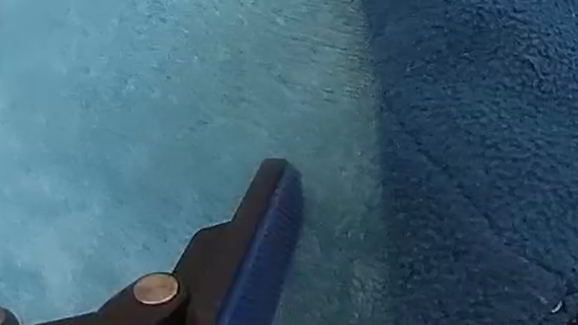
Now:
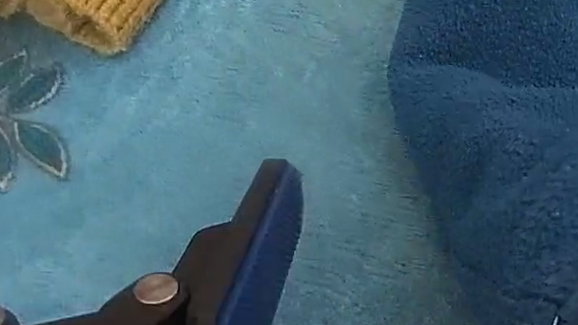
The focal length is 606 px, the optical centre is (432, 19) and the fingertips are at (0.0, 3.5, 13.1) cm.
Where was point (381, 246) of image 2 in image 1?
[306, 72]
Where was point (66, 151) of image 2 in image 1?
out of view
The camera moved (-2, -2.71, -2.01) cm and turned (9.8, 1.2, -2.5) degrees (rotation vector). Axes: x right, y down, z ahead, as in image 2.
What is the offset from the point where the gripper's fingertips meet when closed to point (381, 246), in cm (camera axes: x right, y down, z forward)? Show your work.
In image 1: (306, 72)
Lens distortion: noticeable, but triangulation still works here
Corrected for the turn = (306, 72) rotated by (-9.8, -1.2, 2.5) degrees = (284, 173)
Shift in x = 284 - 381 = -97 px
Pixels from centre = 284 - 432 = -148 px
Depth = (focal length * move right - pixels from centre * move ahead) / shift = (606 * (-2) - (-148) * (-2.01)) / (-97) = (-1212 - 297.48) / (-97) = -1509.48 / (-97) = 15.6 cm
Right of the camera ≈ -1.4 cm
Down from the camera ≈ 6.2 cm
From the fingertips = (right, down, depth) - fingertips = (-1.4, 6.2, 15.6) - (0.0, 3.5, 13.1) = (-1.4, 2.7, 2.5) cm
Between the fingers? no
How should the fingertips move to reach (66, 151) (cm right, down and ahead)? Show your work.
In image 1: out of view, so can't triangulate
Depth by eye ≈ 16.0 cm
Right of the camera ≈ -11.4 cm
Down from the camera ≈ 4.1 cm
From the fingertips = (right, down, depth) - fingertips = (-11.4, 4.1, 16.0) - (0.0, 3.5, 13.1) = (-11.4, 0.6, 2.9) cm
Between the fingers? no
